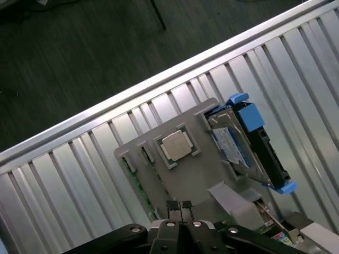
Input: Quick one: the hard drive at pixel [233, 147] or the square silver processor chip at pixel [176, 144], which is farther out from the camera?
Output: The square silver processor chip
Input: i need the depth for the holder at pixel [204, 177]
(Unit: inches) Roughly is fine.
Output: Around 15 in
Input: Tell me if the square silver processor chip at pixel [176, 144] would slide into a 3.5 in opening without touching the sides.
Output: Yes
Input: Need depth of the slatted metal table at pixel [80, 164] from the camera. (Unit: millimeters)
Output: Around 375 mm
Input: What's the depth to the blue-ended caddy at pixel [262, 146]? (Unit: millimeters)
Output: Around 226 mm
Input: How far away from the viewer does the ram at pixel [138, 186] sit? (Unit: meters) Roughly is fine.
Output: Around 0.35 m
